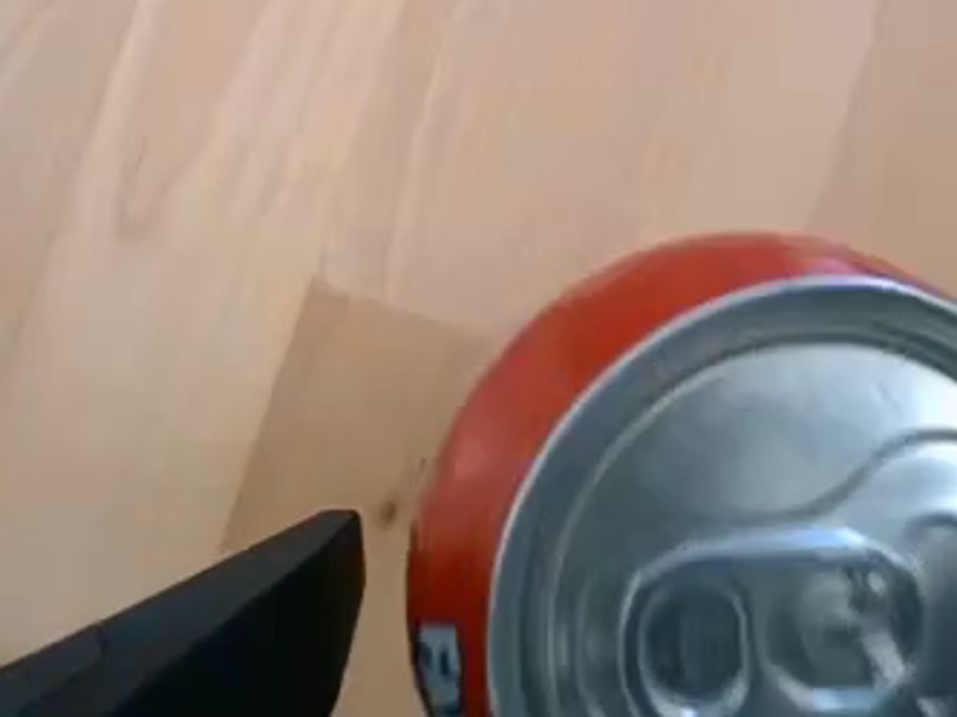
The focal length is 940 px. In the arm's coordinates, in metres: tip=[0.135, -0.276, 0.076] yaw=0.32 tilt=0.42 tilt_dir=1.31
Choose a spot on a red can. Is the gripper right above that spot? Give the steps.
Red can: at (782, 637)
Where the gripper would land: (688, 549)
Error right in the picture ≈ -0.003 m
Error up in the picture ≈ -0.002 m
Picture right, in the arm's axes = (cos(yaw), sin(yaw)) = (cos(0.32), sin(0.32)) = (0.949, 0.315)
Picture up, in the arm's axes = (-sin(yaw), cos(yaw)) = (-0.315, 0.949)
Move = error right * picture right + error up * picture up = -0.003 * (0.949, 0.315) + (-0.002) * (-0.315, 0.949) = (-0.002, -0.003) m
New position = tip + move = (0.135, -0.276) + (-0.002, -0.003) = (0.133, -0.279) m
Distance to move = sqrt((-0.002)^2 + (-0.003)^2) = 0.004 m
Lined up (within 0.02 m)? 0.004 < 0.02, so yes
